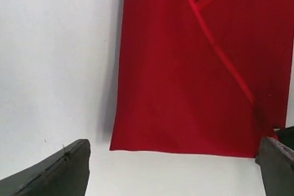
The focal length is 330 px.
Q: What is the depth gap between the gripper fingertips and the napkin at 200,54, along the approach direction only? In centimetres, please.
A: 15.8
Q: For alignment with the napkin at 200,54, is a rightward move of the end effector required?
A: Yes.
